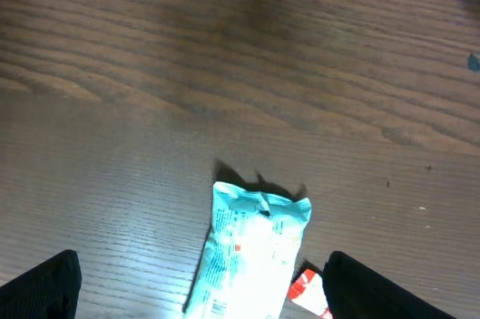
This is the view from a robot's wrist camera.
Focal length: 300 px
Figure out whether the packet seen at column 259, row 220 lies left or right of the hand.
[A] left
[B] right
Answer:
[B] right
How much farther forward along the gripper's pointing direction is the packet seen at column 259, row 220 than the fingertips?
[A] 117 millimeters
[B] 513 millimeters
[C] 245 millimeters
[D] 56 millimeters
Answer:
[A] 117 millimeters
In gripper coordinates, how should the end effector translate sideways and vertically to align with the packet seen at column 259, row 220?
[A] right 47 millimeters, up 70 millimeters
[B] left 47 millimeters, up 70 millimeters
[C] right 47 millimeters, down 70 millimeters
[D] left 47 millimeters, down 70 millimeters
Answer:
[C] right 47 millimeters, down 70 millimeters
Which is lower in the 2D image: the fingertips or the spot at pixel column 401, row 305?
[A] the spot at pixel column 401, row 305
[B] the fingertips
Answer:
[A] the spot at pixel column 401, row 305
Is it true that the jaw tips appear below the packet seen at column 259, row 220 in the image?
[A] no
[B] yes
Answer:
[B] yes
